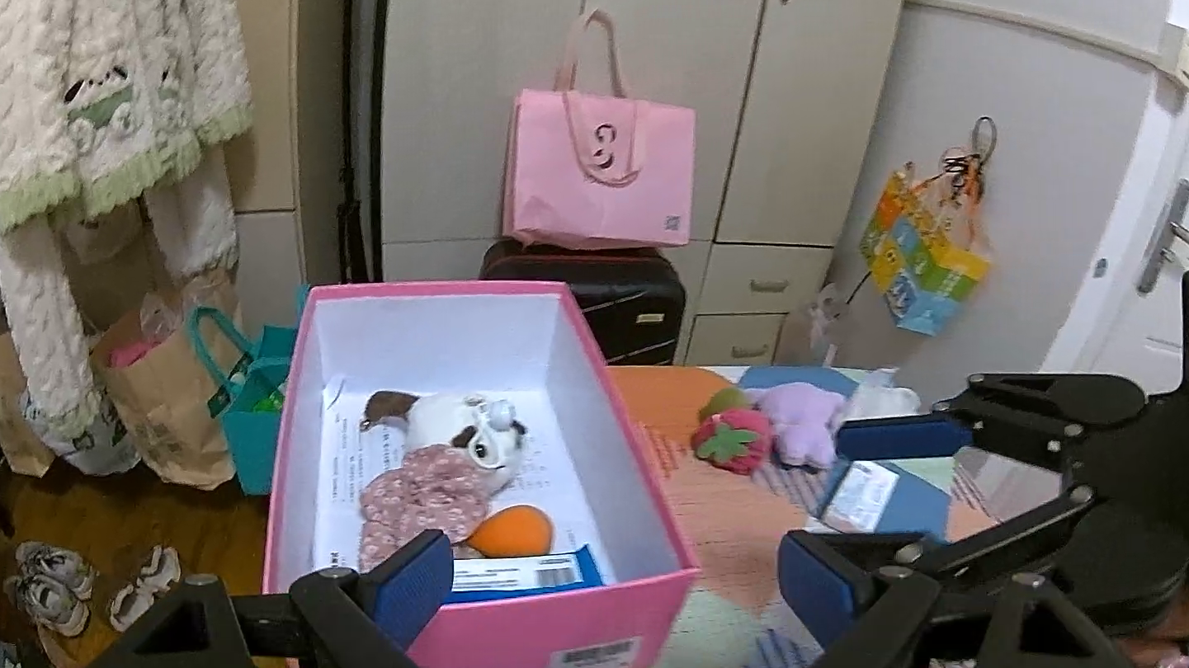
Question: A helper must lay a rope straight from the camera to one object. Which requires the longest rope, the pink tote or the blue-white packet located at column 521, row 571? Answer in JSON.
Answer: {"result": "the pink tote"}

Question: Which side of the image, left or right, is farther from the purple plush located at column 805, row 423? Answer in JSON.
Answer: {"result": "left"}

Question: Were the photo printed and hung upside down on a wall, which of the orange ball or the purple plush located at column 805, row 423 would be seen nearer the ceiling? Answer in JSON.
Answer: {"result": "the orange ball"}

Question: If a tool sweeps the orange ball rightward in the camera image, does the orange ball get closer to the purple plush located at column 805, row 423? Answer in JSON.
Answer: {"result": "yes"}

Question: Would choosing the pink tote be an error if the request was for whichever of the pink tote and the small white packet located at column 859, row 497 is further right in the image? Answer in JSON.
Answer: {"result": "yes"}

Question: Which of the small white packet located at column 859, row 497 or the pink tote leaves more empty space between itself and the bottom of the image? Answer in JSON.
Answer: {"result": "the pink tote"}

